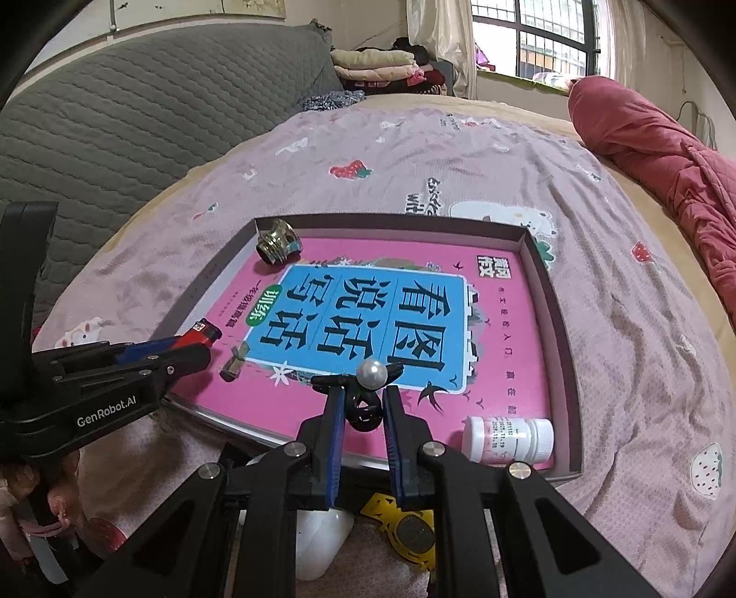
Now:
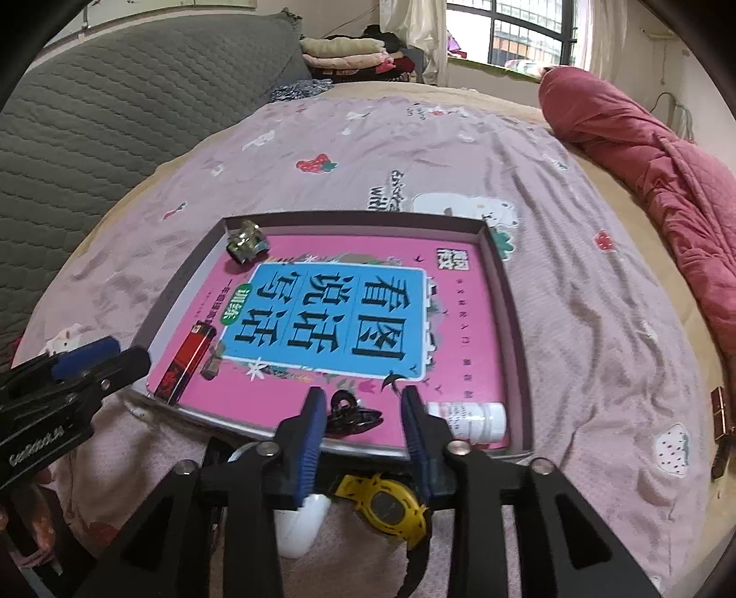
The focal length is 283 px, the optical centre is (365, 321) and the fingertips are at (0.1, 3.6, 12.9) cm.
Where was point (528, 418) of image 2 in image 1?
[578, 437]
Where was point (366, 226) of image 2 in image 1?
[403, 230]
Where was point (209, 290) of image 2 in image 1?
[236, 290]
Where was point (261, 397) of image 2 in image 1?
[283, 403]
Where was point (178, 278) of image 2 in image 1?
[204, 276]
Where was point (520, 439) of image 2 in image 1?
[567, 460]
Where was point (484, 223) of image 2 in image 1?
[525, 230]
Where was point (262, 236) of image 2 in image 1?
[295, 236]
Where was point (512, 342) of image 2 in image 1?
[558, 355]
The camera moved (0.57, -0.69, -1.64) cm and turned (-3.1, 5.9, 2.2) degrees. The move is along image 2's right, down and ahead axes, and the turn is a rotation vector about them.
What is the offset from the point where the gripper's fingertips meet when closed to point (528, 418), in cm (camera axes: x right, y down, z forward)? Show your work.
Same point in image 1: (578, 437)
Lens distortion: too large to triangulate
Depth by eye ≈ 13.7 cm
Right of the camera ≈ 9.4 cm
Down from the camera ≈ 5.6 cm
From the fingertips = (right, down, depth) - fingertips = (9.4, 5.6, 13.7) - (0.1, 3.6, 12.9) = (9.3, 2.0, 0.8) cm
Between the fingers? no
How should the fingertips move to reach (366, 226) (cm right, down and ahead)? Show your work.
Same point in image 1: (403, 230)
Lens distortion: small
Corrected for the turn = (403, 230) rotated by (3.1, -5.9, -2.2) degrees = (370, 213)
Disparity in y = 213 - 226 = -13 px
Pixels from centre = 213 - 321 = -108 px
Depth = (focal length × move down - pixels from centre × move ahead) / disparity = (283 × (-0.69) - (-108) × (-1.64)) / (-13) = (-195.27 - 177.12) / (-13) = -372.39 / (-13) = 28.6 cm
Right of the camera ≈ 0.1 cm
Down from the camera ≈ -10.1 cm
From the fingertips = (right, down, depth) - fingertips = (0.1, -10.1, 28.6) - (0.1, 3.6, 12.9) = (0.0, -13.7, 15.7) cm
Between the fingers? no
